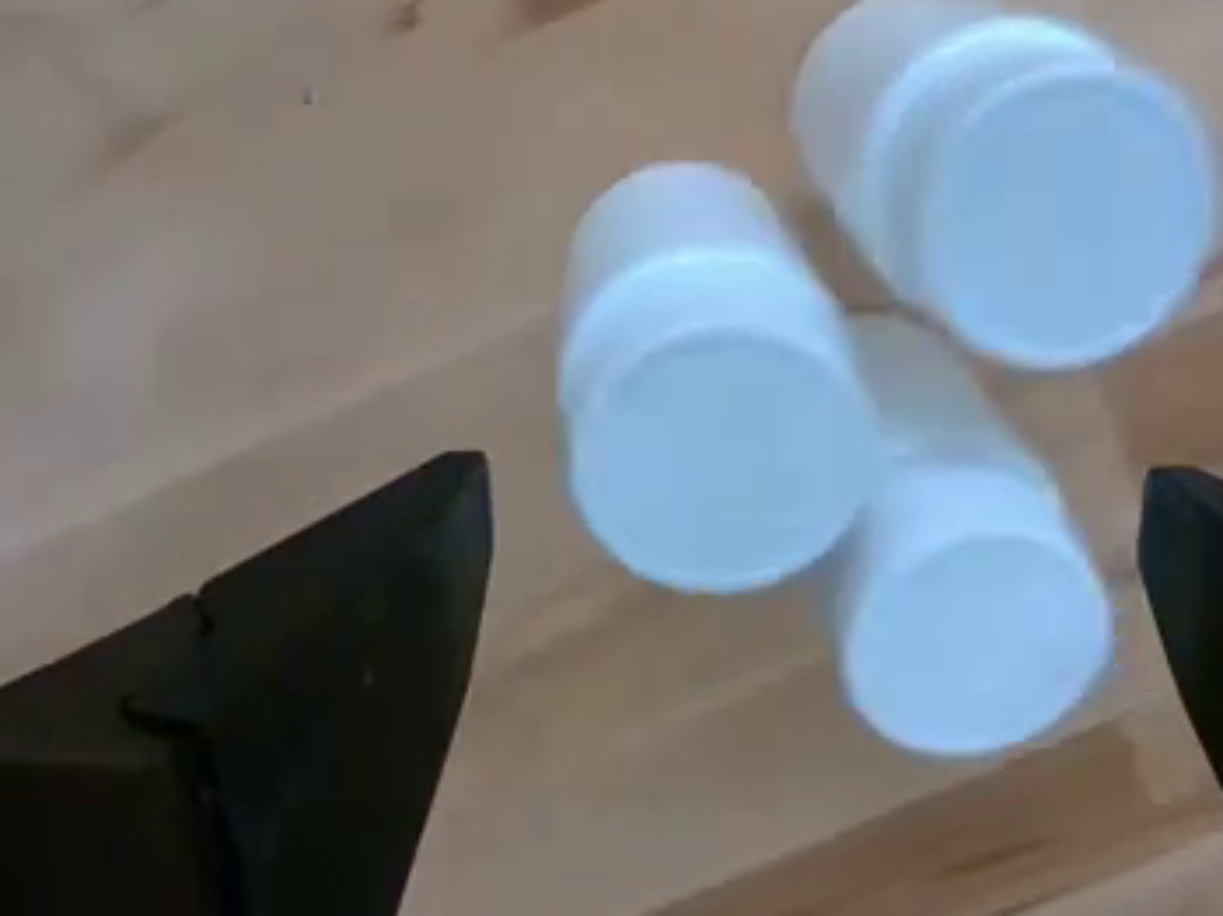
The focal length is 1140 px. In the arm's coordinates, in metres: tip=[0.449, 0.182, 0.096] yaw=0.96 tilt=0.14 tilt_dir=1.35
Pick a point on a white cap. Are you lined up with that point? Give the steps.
White cap: at (718, 417)
Where the gripper would land: (793, 428)
Gap right in the image ~ -0.009 m
Gap up in the image ~ 0.002 m
Image right, in the arm's axes = (cos(yaw), sin(yaw)) = (cos(0.96), sin(0.96)) = (0.574, 0.819)
Image up, in the arm's axes = (-sin(yaw), cos(yaw)) = (-0.819, 0.574)
Move = gap right * image right + gap up * image up = -0.009 * (0.574, 0.819) + 0.002 * (-0.819, 0.574) = (-0.007, -0.006) m
Target = tip + move = (0.449, 0.182) + (-0.007, -0.006) = (0.442, 0.176) m
Length of the move = sqrt((-0.007)**2 + (-0.006)**2) = 0.009 m
Lined up (within 0.02 m)? 0.009 < 0.02, so yes
